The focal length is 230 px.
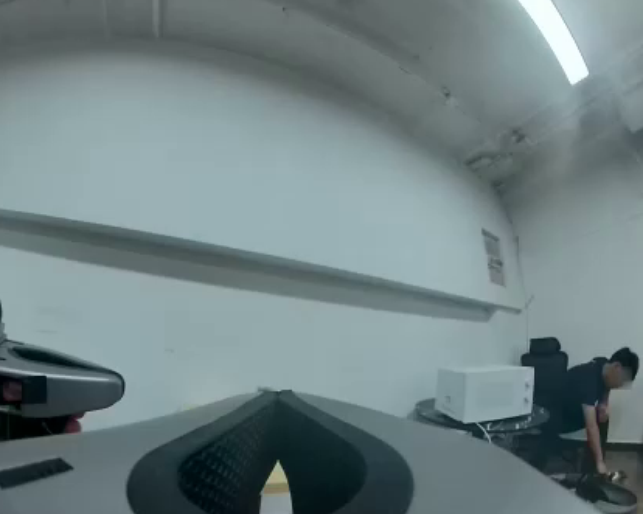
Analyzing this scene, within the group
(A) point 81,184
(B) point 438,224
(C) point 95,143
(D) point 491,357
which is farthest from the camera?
(D) point 491,357

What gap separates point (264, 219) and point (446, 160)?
2103 mm

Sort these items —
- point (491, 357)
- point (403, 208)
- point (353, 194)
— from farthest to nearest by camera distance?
point (491, 357) > point (403, 208) > point (353, 194)

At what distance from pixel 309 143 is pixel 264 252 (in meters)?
0.81

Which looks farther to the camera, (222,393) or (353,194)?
(353,194)

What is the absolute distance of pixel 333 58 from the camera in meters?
1.53

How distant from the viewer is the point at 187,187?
0.97m

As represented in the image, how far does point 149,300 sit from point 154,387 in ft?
1.32

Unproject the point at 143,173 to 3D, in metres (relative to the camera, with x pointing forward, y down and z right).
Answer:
(0.890, -0.413, -0.820)

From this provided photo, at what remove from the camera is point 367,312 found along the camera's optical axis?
56.50 inches

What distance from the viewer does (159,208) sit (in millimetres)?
884

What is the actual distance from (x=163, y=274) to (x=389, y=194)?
1476 mm

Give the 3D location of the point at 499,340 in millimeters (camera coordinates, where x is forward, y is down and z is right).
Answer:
(2163, 857, 1933)

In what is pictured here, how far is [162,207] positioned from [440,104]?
92.37 inches

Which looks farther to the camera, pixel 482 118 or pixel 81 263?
pixel 482 118

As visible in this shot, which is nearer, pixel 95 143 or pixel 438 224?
pixel 95 143

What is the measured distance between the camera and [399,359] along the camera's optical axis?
4.775 ft

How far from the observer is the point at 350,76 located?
167.8 cm

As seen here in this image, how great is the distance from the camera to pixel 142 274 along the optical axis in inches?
35.58

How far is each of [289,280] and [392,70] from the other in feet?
5.98

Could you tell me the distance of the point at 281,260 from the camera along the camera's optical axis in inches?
44.54

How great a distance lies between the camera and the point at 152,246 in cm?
96.0

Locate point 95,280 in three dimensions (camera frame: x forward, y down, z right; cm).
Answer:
(78.6, 9.3, -103.2)
